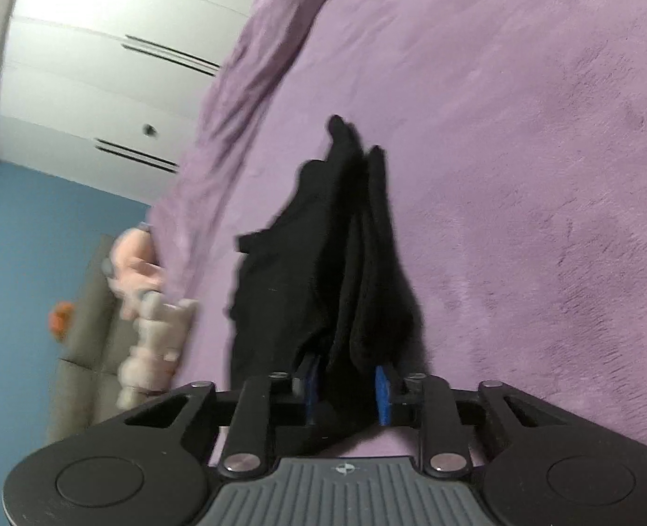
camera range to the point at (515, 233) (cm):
11.3
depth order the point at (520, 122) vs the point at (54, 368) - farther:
point at (54, 368)
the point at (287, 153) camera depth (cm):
47.1
